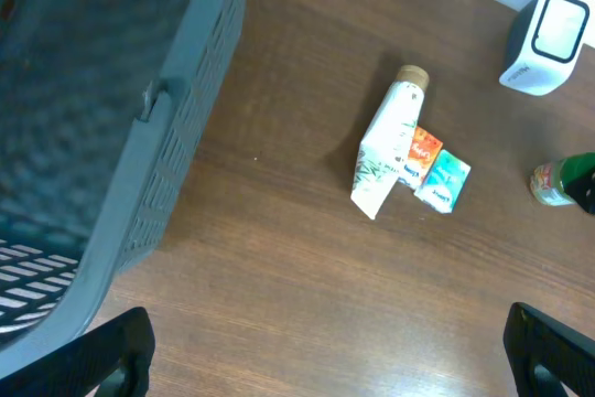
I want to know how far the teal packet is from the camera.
I'd estimate 48.8 cm.
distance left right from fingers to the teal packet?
Roughly 14.5 cm to the right for the teal packet.
